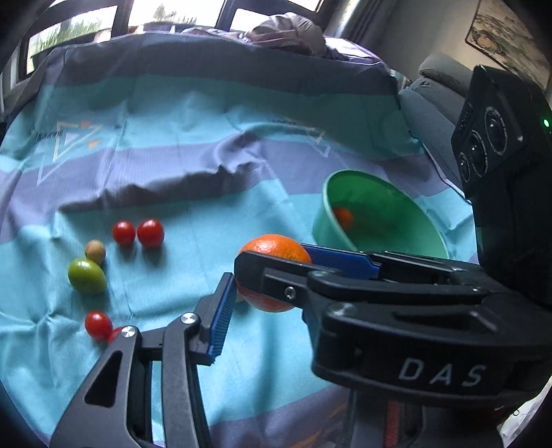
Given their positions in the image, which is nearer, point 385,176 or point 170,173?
point 170,173

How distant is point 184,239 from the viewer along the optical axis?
22.1 cm

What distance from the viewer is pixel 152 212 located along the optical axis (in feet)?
0.718

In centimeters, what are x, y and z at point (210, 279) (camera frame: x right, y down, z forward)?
(-6.6, 5.4, 20.0)

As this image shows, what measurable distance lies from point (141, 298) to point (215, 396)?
0.113m

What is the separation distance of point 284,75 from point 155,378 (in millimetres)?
705

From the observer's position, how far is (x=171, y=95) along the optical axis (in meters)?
0.377

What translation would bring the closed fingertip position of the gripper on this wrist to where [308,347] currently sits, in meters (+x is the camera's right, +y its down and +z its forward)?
(0.029, 0.076, 0.038)

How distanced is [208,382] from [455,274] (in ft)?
0.579

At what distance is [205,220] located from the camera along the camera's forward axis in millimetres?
245

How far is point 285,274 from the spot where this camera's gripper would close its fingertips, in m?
0.050

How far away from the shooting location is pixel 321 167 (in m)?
0.414

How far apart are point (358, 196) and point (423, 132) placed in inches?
24.13

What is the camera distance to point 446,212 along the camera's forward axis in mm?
492

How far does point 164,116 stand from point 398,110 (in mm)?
729

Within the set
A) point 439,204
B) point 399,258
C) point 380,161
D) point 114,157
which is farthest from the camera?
point 380,161

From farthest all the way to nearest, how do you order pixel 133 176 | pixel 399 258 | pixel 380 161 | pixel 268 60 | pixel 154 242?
pixel 380 161
pixel 268 60
pixel 133 176
pixel 154 242
pixel 399 258

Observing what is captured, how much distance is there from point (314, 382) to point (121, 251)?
0.753ft

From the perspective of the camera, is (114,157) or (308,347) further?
(114,157)

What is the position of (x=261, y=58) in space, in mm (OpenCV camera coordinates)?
(-44, -478, 464)

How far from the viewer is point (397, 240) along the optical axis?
311 mm

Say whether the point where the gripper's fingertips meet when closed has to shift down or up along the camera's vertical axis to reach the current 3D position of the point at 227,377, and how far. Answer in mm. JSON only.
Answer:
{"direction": "down", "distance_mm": 80}

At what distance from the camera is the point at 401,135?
1.957 ft

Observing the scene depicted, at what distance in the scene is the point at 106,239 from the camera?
0.180 meters

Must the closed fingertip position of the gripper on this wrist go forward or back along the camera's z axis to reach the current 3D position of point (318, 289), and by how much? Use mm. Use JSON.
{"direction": "back", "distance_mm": 68}

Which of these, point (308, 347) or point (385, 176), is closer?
point (308, 347)

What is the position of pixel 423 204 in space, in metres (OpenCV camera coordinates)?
(0.439, -0.065, 0.524)
